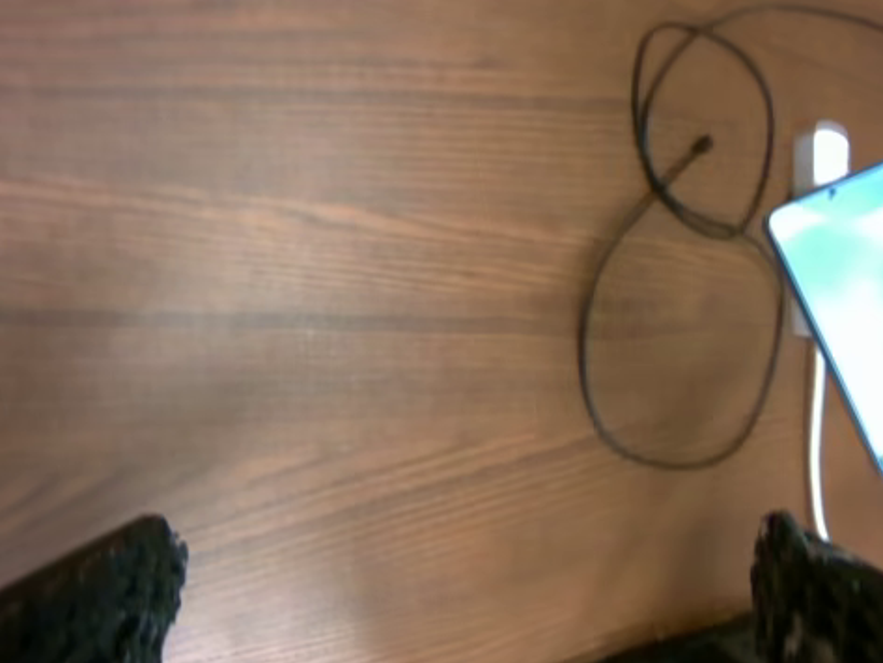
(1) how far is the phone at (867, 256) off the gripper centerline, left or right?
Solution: Should be 206 millimeters right.
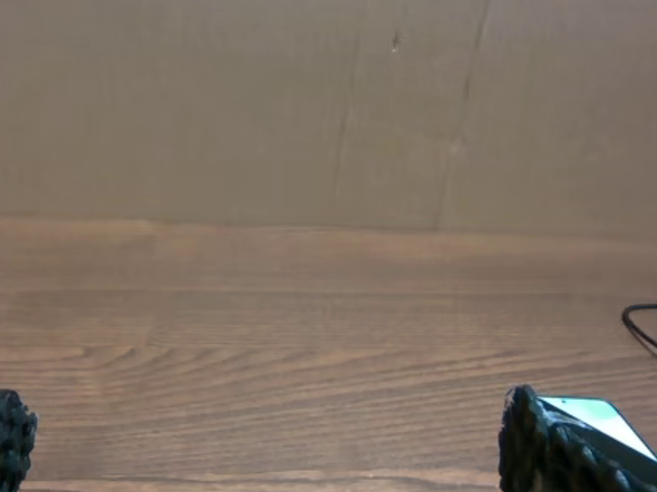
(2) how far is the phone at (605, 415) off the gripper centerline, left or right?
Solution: Should be 243 millimeters right.
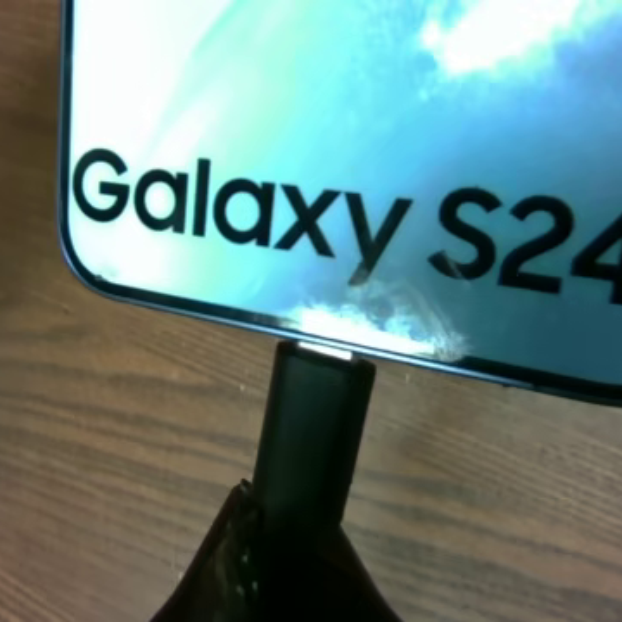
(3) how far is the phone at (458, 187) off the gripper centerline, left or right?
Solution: Should be 17 millimeters right.
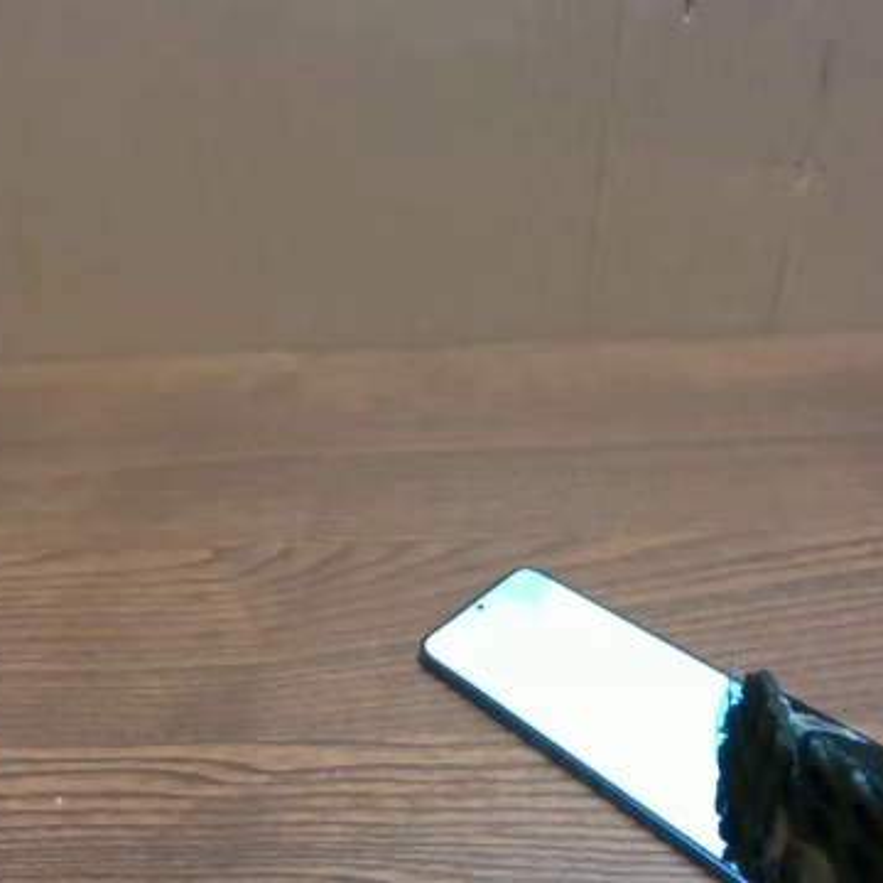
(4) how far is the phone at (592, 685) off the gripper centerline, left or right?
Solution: Should be 93 millimeters right.
